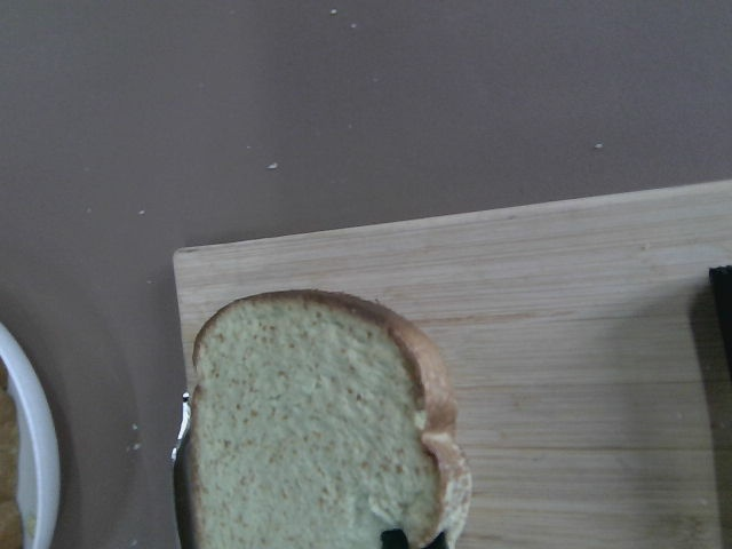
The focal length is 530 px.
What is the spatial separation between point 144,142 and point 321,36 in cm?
10.1

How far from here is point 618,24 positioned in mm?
195

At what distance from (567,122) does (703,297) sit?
0.079 m

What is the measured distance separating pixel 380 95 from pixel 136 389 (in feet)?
0.597

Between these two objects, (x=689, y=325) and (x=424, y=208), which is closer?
(x=689, y=325)

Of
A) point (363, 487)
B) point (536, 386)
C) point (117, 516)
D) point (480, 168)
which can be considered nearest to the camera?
point (363, 487)

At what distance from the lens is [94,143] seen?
0.870ft

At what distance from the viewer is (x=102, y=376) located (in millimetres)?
267

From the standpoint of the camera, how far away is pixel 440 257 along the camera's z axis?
0.199 m

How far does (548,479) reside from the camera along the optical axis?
0.189 m

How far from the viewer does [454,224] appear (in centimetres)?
19.7

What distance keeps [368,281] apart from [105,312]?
0.476ft

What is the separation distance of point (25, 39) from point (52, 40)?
0.018 m

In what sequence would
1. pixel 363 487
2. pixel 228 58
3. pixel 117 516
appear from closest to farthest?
pixel 363 487 < pixel 228 58 < pixel 117 516

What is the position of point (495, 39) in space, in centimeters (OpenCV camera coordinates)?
(5.0, -9.2, 20.8)

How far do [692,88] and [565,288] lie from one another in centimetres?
8.6

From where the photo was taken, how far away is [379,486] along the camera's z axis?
6.21 inches

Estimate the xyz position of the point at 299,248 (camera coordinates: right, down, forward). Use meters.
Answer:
(-0.028, -0.010, 0.216)

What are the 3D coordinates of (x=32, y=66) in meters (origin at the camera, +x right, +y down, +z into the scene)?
(-0.175, -0.108, 0.276)

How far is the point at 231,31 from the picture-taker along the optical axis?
9.50 inches

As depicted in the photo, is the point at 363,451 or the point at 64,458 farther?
the point at 64,458

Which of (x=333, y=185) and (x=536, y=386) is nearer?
(x=536, y=386)

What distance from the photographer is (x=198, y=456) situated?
191 mm
